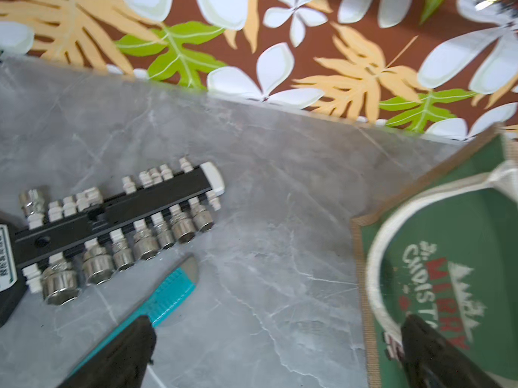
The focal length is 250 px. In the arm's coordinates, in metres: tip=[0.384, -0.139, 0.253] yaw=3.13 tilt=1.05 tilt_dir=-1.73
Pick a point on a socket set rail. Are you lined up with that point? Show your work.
Socket set rail: at (84, 223)
Going straight down, the gripper lands at: (223, 349)
Offset right in the image ≈ -0.180 m
Offset up in the image ≈ 0.121 m
Image right, in the arm's axes = (cos(yaw), sin(yaw)) = (cos(3.13), sin(3.13)) = (-1.000, 0.012)
Image up, in the arm's axes = (-sin(yaw), cos(yaw)) = (-0.012, -1.000)
Move = offset right × image right + offset up × image up = -0.180 × (-1.000, 0.012) + 0.121 × (-0.012, -1.000) = (0.179, -0.123) m
New position = tip + move = (0.384, -0.139) + (0.179, -0.123) = (0.563, -0.262) m
Distance to move = √(0.179² + (-0.123)²) = 0.217 m
Lined up (within 0.02 m)? 0.217 ≥ 0.02, so no
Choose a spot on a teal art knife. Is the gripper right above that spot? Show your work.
Teal art knife: at (177, 285)
Going straight down, the gripper lands at: (223, 349)
Offset right in the image ≈ -0.063 m
Offset up in the image ≈ 0.060 m
Image right, in the arm's axes = (cos(yaw), sin(yaw)) = (cos(3.13), sin(3.13)) = (-1.000, 0.012)
Image up, in the arm's axes = (-sin(yaw), cos(yaw)) = (-0.012, -1.000)
Move = offset right × image right + offset up × image up = -0.063 × (-1.000, 0.012) + 0.060 × (-0.012, -1.000) = (0.062, -0.061) m
New position = tip + move = (0.384, -0.139) + (0.062, -0.061) = (0.446, -0.200) m
Distance to move = √(0.062² + (-0.061)²) = 0.087 m
Lined up (within 0.02 m)? 0.087 ≥ 0.02, so no
